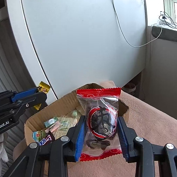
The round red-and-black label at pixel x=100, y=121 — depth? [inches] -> The depth is 4.0 in.
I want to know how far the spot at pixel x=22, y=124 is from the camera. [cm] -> Around 42.3 cm.
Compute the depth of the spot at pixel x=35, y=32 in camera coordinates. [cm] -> About 22.4 cm.
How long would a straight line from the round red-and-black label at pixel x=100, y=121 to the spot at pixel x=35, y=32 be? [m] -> Around 0.266 m.
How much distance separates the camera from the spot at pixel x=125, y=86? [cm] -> It's about 74.7 cm away.
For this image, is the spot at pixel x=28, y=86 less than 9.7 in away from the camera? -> no
